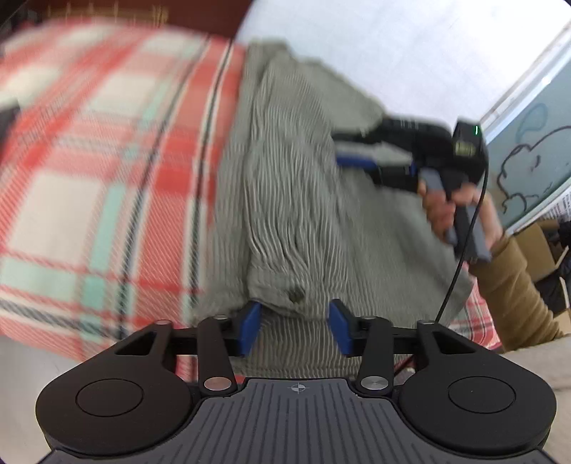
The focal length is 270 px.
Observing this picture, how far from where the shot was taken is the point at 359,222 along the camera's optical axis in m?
0.267

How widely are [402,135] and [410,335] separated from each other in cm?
22.8

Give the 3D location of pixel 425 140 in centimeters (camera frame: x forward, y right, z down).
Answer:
(23.9, 13.5, -10.4)

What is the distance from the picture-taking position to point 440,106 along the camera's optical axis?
2.033 feet

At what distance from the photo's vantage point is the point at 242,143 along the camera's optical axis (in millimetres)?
243

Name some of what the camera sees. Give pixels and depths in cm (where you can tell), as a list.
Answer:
- mustard-brown sleeve (510, 285): 22.6 cm
- grey-green striped garment (285, 213)

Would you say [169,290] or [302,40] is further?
[302,40]

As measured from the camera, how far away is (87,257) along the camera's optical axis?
13.1cm

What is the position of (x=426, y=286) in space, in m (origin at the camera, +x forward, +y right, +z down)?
(0.271, 0.147, 0.052)

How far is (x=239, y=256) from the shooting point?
0.172m

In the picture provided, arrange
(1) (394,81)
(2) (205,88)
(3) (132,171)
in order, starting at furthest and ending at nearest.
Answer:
(1) (394,81) → (2) (205,88) → (3) (132,171)

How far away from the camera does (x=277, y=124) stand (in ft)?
0.921

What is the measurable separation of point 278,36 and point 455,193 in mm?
497

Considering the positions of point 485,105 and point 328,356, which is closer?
point 328,356

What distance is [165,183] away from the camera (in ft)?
0.625

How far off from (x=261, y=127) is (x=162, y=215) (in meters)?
0.147

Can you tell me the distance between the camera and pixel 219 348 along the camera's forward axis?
72 mm

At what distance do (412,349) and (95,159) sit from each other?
0.812 ft
